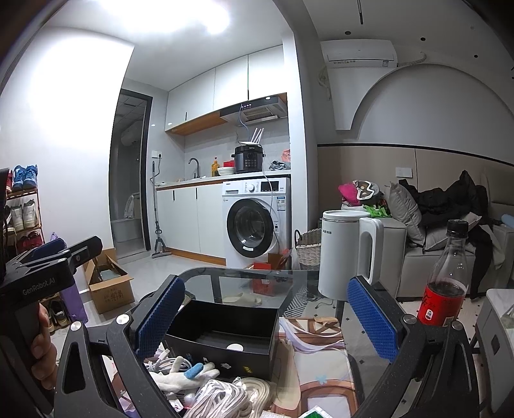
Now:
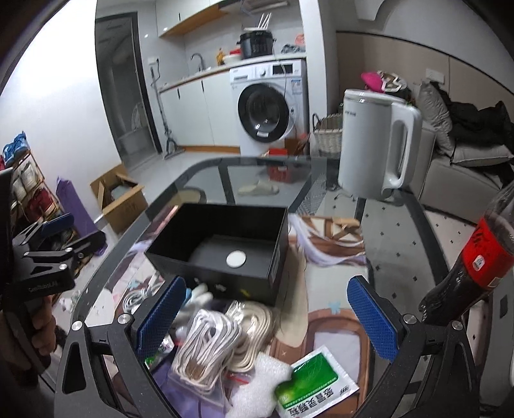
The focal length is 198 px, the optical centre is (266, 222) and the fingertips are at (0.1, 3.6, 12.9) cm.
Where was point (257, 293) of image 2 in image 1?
[257, 370]
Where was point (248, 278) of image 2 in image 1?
[252, 355]
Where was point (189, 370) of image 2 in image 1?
out of view
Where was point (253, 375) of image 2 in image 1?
out of view
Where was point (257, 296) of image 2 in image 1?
[256, 373]
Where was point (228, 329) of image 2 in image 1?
[236, 392]
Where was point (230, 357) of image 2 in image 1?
[237, 416]
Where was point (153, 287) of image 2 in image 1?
[162, 361]
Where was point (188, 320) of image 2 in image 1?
[198, 389]
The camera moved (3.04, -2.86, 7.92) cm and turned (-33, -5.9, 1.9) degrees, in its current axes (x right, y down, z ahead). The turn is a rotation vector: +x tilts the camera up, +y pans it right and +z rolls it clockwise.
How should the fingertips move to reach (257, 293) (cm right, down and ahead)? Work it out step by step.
Same point in image 1: (257, 370)
Lens distortion: too large to triangulate
Depth ≈ 21.3 cm
Right of the camera ≈ -1.0 cm
Down from the camera ≈ 7.9 cm
From the fingertips = (right, down, depth) − fingertips = (-1.0, 7.9, 21.3) − (0.1, 3.6, 12.9) = (-1.1, 4.3, 8.4) cm
Would closing now pinch that exact spot? no
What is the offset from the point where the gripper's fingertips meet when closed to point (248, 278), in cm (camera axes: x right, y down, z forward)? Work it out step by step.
Same point in image 1: (252, 355)
Lens distortion: too large to triangulate
Depth ≈ 19.5 cm
Right of the camera ≈ -1.8 cm
Down from the camera ≈ 5.7 cm
From the fingertips = (right, down, depth) − fingertips = (-1.8, 5.7, 19.5) − (0.1, 3.6, 12.9) = (-1.9, 2.1, 6.6) cm
Would closing now pinch that exact spot? no
